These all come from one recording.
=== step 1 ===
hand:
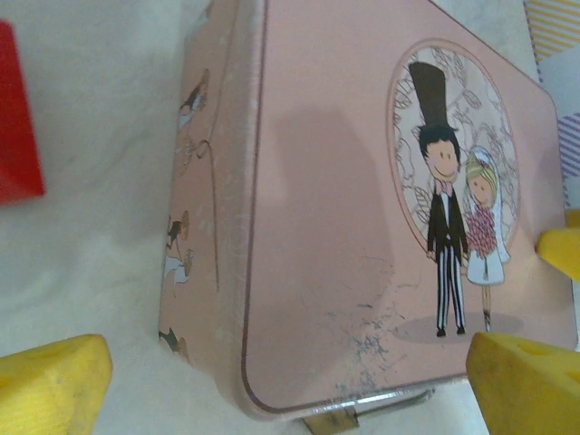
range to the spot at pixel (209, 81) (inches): 5.5
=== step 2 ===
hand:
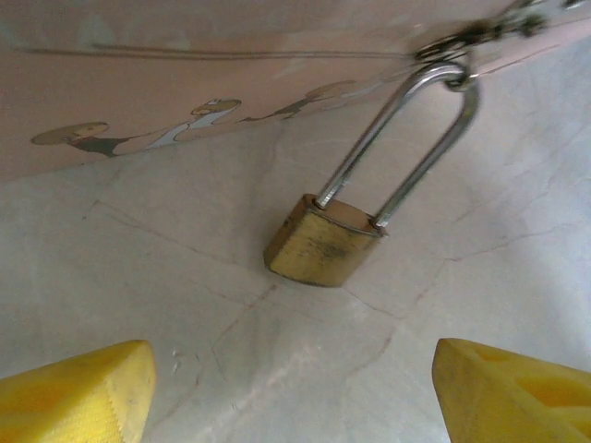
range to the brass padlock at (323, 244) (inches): 4.1
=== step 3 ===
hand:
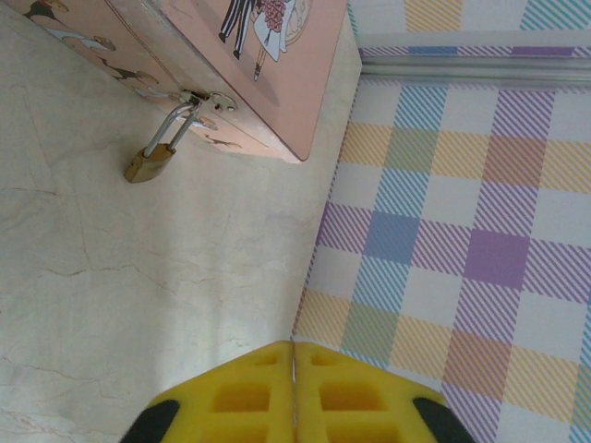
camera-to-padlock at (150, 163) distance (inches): 9.4
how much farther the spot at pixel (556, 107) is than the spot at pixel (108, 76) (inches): 15.8
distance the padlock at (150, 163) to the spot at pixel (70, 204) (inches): 2.1
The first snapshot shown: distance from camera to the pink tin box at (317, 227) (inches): 4.6
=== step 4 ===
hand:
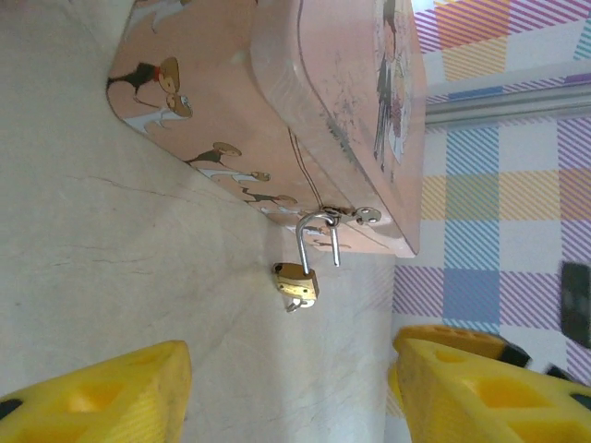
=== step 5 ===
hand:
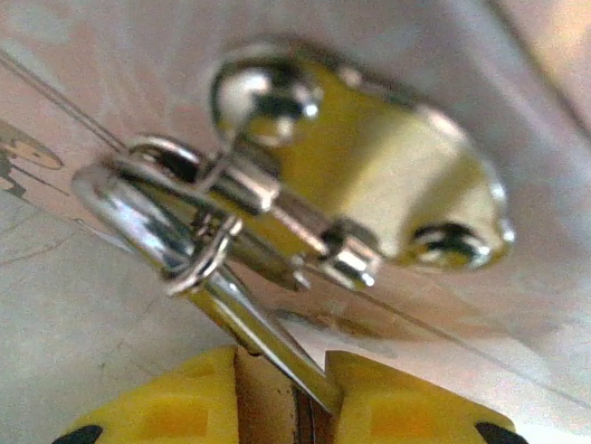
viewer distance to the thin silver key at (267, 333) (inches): 2.6
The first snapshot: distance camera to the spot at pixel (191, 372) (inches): 6.7
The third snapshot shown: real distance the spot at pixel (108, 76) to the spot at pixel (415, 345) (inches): 23.5
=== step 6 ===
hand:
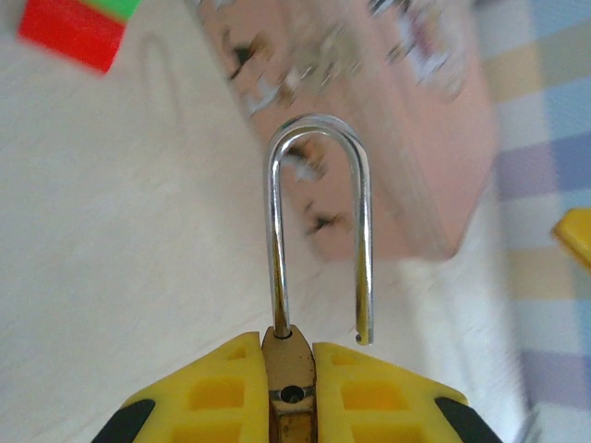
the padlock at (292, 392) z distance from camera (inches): 2.9
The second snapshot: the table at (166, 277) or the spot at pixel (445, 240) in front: table at (166, 277)
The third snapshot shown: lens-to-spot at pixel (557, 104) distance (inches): 24.6
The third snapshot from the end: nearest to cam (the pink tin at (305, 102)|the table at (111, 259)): pink tin
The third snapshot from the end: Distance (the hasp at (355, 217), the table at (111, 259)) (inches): 5.0
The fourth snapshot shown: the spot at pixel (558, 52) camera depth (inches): 20.9
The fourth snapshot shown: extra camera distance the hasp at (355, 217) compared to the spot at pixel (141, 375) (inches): 5.3
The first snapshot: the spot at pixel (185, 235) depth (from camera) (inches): 5.7
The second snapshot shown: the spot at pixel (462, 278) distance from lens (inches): 6.4
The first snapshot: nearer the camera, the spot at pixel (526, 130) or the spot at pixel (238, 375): spot at pixel (238, 375)
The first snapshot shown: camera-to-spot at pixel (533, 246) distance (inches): 8.1
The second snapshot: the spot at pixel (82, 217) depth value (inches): 3.7
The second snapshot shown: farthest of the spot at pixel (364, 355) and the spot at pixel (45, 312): spot at pixel (364, 355)
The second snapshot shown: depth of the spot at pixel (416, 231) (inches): 5.9
